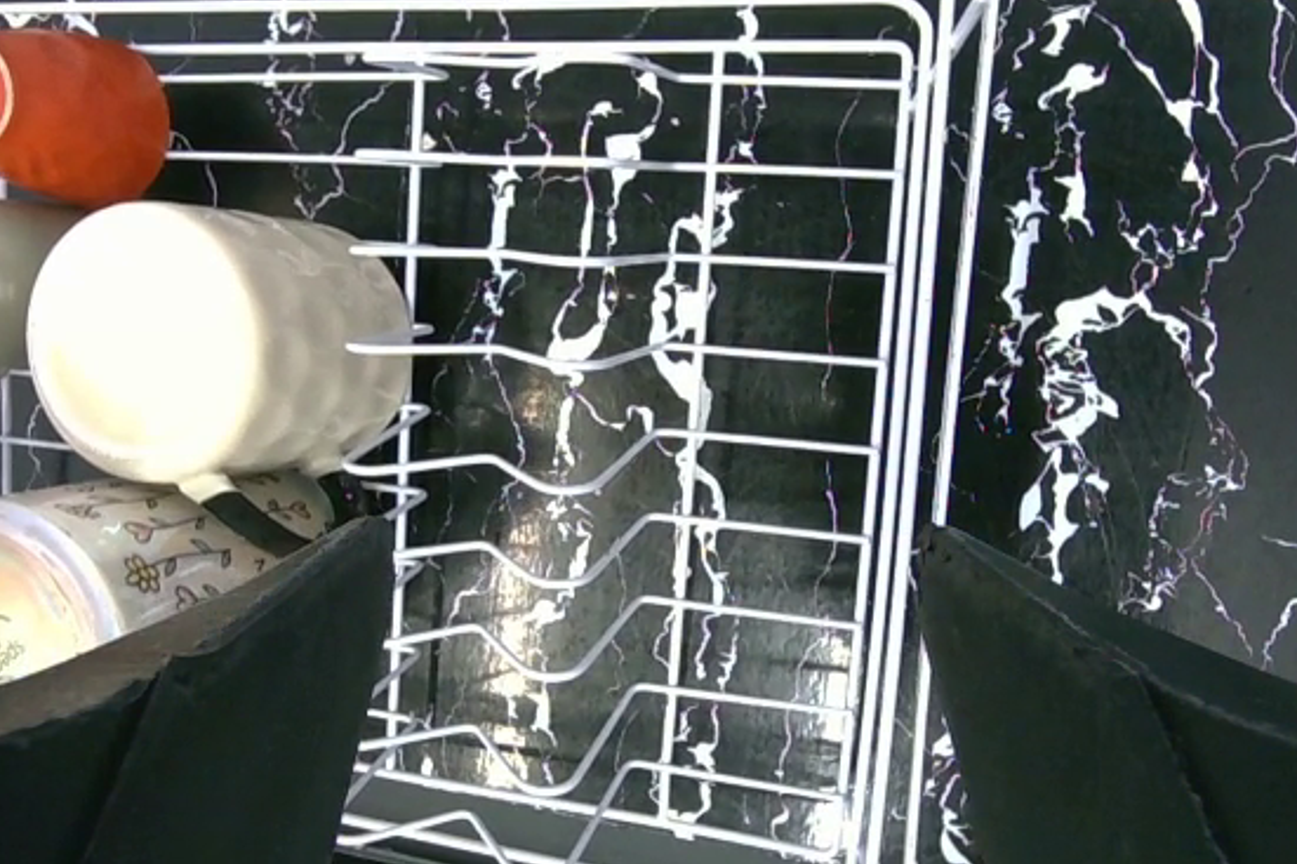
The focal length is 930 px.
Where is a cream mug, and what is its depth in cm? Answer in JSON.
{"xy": [191, 328], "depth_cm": 25.8}
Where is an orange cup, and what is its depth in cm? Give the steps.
Position in the image: (62, 111)
Opposite edges: (26, 190), (66, 32)
Apparent size = √((66 − 26)² + (190 − 32)²) = 163 px
Actual size ≈ 5.8 cm
Depth = focal length × actual size ÷ apparent size = 930 × 5.8 ÷ 163 = 33.1 cm
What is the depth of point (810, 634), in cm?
33.4
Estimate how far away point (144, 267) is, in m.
0.261
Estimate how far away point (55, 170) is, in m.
0.325
